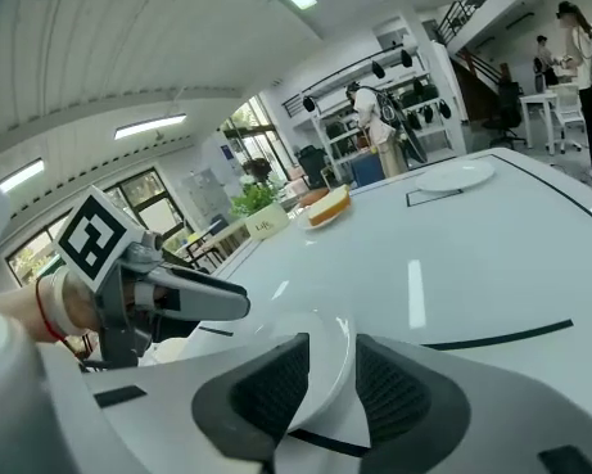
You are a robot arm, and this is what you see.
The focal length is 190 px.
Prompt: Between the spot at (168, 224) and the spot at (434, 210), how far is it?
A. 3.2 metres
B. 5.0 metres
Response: B

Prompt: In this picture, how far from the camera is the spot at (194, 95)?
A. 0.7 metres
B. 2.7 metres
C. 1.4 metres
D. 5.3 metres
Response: B

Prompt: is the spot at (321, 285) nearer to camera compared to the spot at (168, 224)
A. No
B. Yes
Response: B

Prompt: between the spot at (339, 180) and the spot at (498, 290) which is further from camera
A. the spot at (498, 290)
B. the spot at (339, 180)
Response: B

